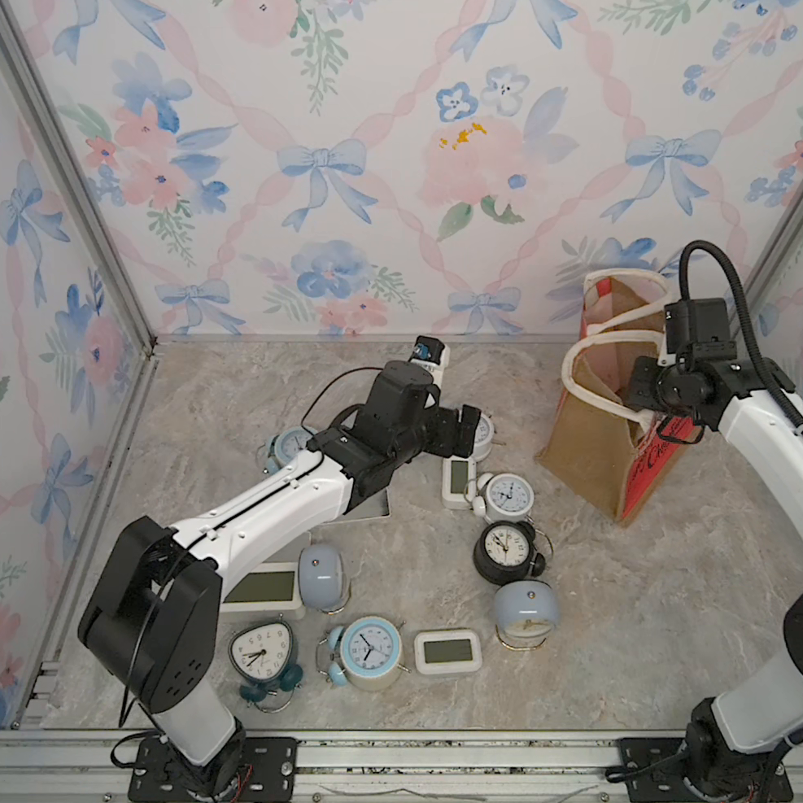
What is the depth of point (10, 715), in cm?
84.7
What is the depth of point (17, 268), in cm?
87.5
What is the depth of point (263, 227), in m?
1.076
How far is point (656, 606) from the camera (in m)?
0.899
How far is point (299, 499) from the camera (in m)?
0.555
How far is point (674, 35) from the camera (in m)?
0.840
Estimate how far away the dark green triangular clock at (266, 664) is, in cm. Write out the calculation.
Real size ≈ 12.0 cm
Edges: (259, 619), (272, 710)
Size in the image = √((272 − 259)² + (710 − 619)²) = 92 px
Focal length ≈ 610 px
Depth = focal length × real size ÷ size in the image = 610 × 12.0 ÷ 92 = 79.6 cm
